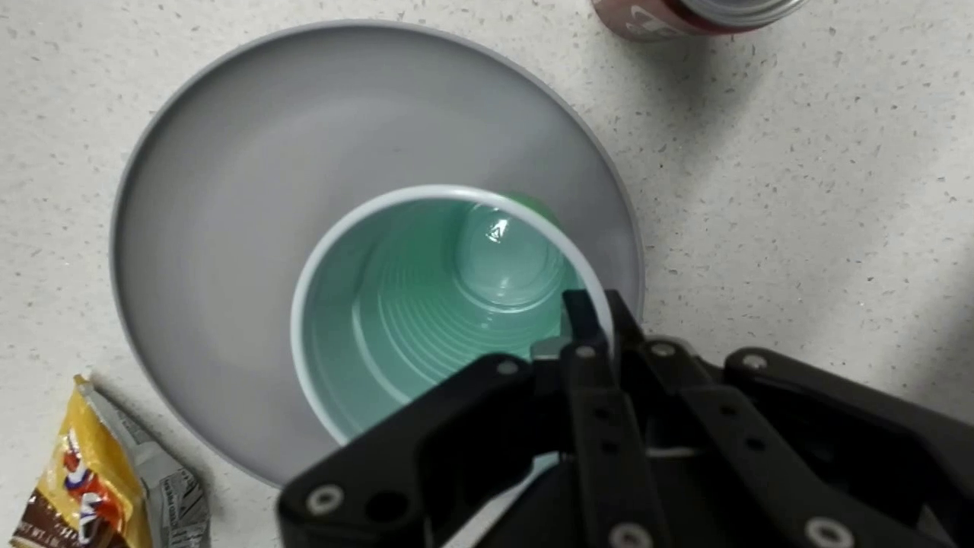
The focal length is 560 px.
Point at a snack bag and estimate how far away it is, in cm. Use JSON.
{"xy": [116, 497], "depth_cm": 28.5}
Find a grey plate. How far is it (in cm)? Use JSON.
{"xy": [353, 109], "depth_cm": 26.0}
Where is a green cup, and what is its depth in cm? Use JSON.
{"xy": [441, 269], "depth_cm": 24.7}
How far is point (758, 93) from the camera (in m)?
0.265
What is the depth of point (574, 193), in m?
0.272
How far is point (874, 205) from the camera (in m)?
0.285
